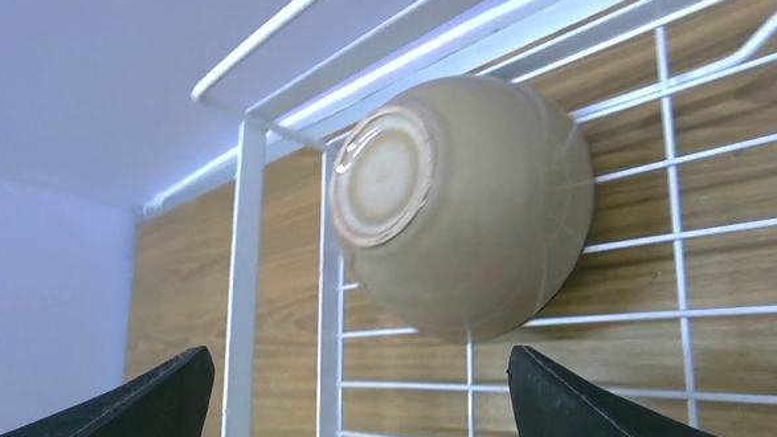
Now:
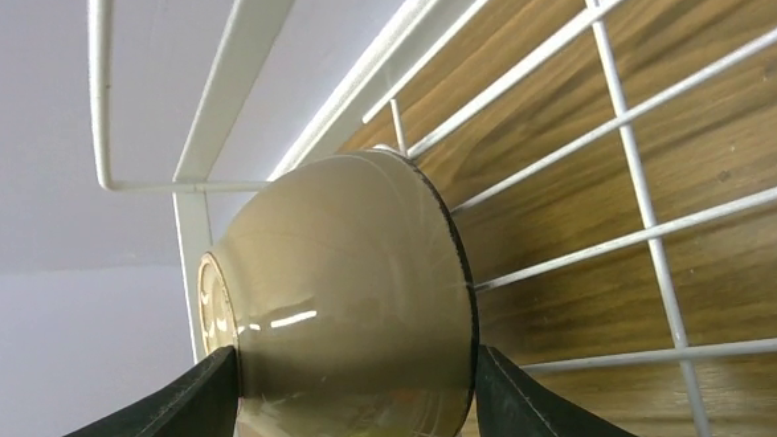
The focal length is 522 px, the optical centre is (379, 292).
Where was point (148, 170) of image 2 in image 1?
[145, 96]
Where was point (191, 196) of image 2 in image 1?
[254, 130]
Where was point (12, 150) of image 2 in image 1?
[25, 28]
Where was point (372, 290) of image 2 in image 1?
[479, 229]
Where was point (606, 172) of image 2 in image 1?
[612, 202]
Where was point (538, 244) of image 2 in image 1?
hidden
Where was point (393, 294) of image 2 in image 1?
[492, 236]
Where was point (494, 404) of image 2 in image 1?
on the gripper
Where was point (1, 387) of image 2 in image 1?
out of view
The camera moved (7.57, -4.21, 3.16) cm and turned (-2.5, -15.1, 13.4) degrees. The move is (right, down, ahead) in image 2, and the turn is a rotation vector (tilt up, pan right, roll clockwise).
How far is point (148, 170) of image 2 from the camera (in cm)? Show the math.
Same point in image 1: (145, 96)
Lens distortion: small
With the camera's turn undone = (145, 96) rotated by (2.5, 15.1, -13.4) degrees = (255, 128)
Disparity in x = 255 - 148 = 107 px
Pixels from centre = 255 - 379 = -124 px
Depth = (focal length * move right - pixels from centre * move ahead) / disparity = (522 * 7.57 - (-124) * 3.16) / 107 = (3951.54 - (-391.84)) / 107 = 4343.38 / 107 = 40.6 cm
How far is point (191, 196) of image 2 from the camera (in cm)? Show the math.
Same point in image 1: (254, 130)
Lens distortion: small
With the camera's turn undone = (254, 130) rotated by (2.5, 15.1, -13.4) degrees = (356, 128)
Disparity in x = 356 - 191 = 165 px
Pixels from centre = 356 - 379 = -23 px
Depth = (focal length * move right - pixels from centre * move ahead) / disparity = (522 * 7.57 - (-23) * 3.16) / 165 = (3951.54 - (-72.68)) / 165 = 4024.22 / 165 = 24.4 cm
